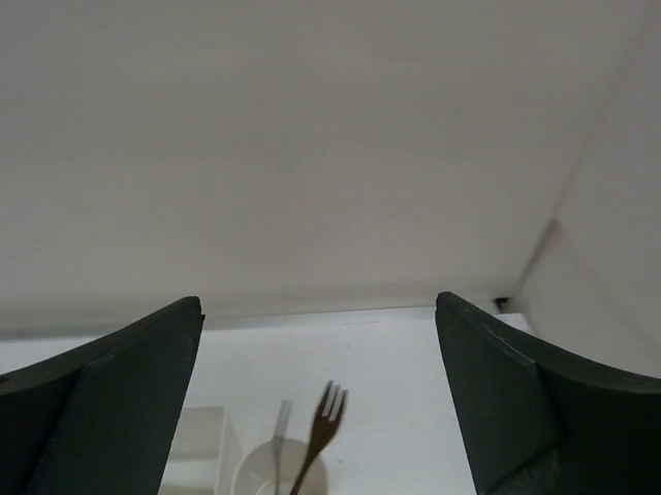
Distance, the back wall at (331, 155) to the slim silvery utensil at (280, 425)?
(A) 27.9 cm
(B) 15.7 cm
Answer: (A)
Range to the slim silvery utensil at (280, 425)?
(A) 41.9 cm
(B) 19.8 cm
Answer: (A)
Can you see whether the spot at (406, 332) or the cup at (249, 477) is farther from the camera?
(A) the cup at (249, 477)
(B) the spot at (406, 332)
Answer: (B)
what depth is the spot at (63, 221) at
(A) 20.4 cm
(B) 42.1 cm
Answer: (B)
How far do you reckon the spot at (35, 143) is from the cup at (249, 477)?
(A) 16.9 cm
(B) 34.2 cm
(C) 8.3 cm
(D) 4.1 cm
Answer: (B)
The back wall at (331, 155) — depth?
(A) 39.6 cm
(B) 63.2 cm
(C) 161.5 cm
(D) 101.1 cm
Answer: (A)
Would the spot at (96, 77) be more than 50 cm from the camera in this shot?
(A) Yes
(B) No
Answer: (B)
Check whether the spot at (160, 466) lies at a greater depth than the spot at (35, 143).
(A) No
(B) Yes
Answer: (A)
